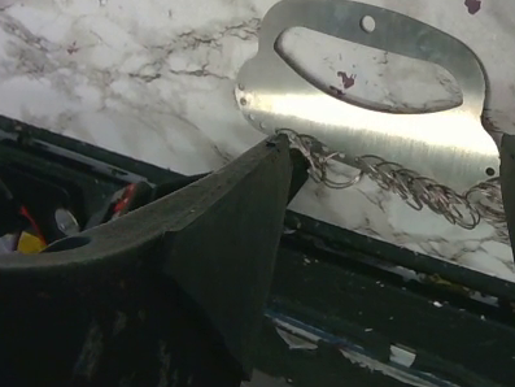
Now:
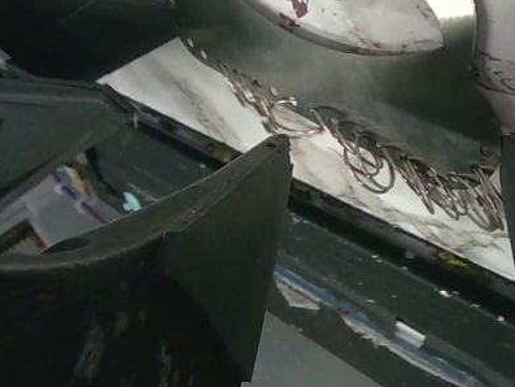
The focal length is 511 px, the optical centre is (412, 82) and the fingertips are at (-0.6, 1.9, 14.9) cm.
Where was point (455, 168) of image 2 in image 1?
[468, 187]
